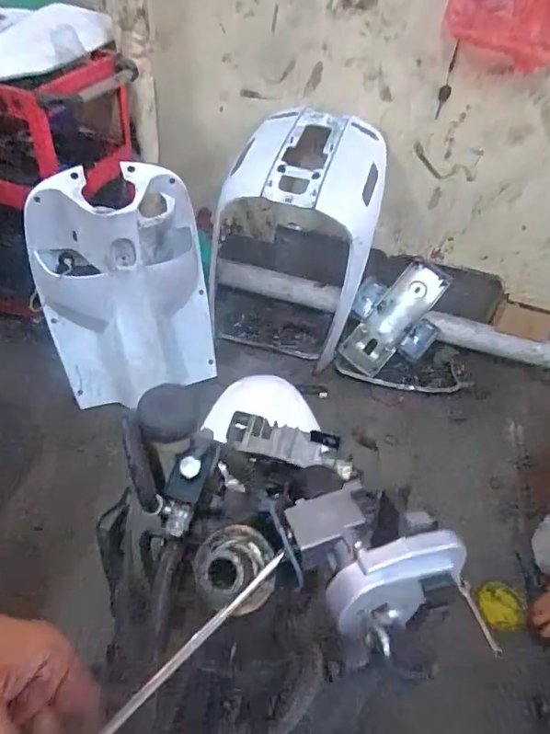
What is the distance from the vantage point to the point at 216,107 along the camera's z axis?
1.463 meters

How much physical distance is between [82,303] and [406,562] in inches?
44.64

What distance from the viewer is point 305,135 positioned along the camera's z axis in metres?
1.283

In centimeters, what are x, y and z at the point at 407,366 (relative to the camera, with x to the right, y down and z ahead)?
(39.7, -0.1, 152.7)

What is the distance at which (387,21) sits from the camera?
1137 millimetres

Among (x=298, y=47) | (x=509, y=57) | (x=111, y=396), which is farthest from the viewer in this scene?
(x=111, y=396)

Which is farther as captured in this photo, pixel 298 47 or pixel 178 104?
pixel 178 104

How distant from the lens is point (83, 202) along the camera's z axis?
106.5 cm

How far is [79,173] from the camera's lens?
1100 mm

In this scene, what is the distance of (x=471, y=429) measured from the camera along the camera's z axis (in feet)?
4.664

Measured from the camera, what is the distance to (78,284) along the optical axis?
3.955ft

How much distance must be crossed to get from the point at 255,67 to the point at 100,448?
1.090 m

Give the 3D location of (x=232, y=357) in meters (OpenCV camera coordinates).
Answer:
(-0.131, -0.029, 1.561)

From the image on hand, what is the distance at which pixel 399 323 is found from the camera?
1.524 metres

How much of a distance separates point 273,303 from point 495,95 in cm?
80.8

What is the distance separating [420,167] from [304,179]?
352mm

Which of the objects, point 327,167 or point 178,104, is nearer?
point 327,167

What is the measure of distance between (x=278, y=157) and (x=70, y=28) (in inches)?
21.63

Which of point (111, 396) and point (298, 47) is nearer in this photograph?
point (298, 47)

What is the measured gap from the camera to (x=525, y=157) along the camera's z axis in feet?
4.154

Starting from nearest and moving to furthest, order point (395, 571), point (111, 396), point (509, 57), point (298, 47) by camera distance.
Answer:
1. point (395, 571)
2. point (509, 57)
3. point (298, 47)
4. point (111, 396)

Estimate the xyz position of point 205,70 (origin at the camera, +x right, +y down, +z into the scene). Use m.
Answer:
(-0.191, -0.817, 1.408)

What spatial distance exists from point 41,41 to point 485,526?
158.2 cm
